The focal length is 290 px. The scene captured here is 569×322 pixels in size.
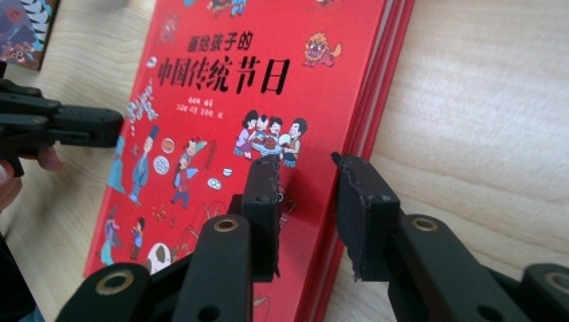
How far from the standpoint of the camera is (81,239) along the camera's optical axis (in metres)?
0.239

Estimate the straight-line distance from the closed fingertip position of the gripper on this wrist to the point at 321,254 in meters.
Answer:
0.028

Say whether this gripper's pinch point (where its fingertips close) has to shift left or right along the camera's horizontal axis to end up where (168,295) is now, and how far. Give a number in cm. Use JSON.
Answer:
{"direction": "left", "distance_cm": 3.5}

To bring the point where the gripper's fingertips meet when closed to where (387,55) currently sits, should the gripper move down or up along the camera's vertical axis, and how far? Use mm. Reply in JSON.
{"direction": "up", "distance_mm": 51}

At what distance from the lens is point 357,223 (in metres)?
0.078

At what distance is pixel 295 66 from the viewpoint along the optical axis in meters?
0.130

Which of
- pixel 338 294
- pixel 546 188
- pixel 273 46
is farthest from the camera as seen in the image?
pixel 273 46

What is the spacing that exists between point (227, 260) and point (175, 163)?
0.417 ft

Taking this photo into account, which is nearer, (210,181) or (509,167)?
(509,167)

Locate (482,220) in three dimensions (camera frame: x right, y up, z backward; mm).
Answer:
(67, -20, -97)

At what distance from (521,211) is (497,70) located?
0.158ft

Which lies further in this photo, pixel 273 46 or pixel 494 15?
pixel 273 46

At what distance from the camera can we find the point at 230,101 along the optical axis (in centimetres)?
15.9

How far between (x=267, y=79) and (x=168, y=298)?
0.107 m

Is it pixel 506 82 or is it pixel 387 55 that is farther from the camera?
pixel 387 55

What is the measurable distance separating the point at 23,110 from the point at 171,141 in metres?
0.113

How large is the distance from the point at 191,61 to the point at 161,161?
6.6 cm

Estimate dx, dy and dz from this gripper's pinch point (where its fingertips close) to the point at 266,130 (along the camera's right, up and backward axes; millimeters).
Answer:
(-17, 20, -21)

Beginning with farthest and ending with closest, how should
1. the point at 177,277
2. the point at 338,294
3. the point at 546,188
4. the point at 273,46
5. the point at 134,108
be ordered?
1. the point at 134,108
2. the point at 273,46
3. the point at 338,294
4. the point at 546,188
5. the point at 177,277

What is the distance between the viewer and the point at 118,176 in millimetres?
205

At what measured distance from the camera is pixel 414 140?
0.112 meters

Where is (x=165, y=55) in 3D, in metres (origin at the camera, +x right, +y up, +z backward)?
(-0.081, 0.072, -0.198)

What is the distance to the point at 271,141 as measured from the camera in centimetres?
12.8

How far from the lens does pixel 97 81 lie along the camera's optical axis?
259mm

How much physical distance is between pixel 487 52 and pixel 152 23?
0.212 meters

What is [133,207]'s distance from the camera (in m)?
0.190

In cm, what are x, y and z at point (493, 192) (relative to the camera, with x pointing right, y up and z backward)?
(7.0, -1.1, -9.7)
